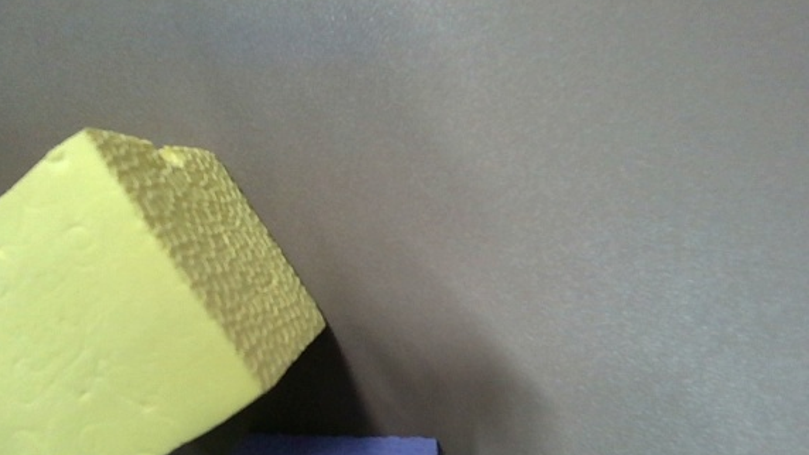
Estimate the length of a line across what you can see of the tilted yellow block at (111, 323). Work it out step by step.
True size ≈ 5.7 cm
Opposite edges: (11, 188), (196, 437)
Apparent size = √((196 − 11)² + (437 − 188)²) = 310 px
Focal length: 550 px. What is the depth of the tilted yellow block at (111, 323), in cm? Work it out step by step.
Distance from the camera = focal length × true size / apparent size = 550 × 5.7 / 310 = 10.1 cm
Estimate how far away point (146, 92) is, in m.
0.154
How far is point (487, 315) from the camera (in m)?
0.150
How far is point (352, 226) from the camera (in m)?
0.152
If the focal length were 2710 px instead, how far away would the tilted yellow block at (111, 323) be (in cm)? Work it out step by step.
Distance from the camera = focal length × true size / apparent size = 2710 × 5.7 / 310 = 49.8 cm
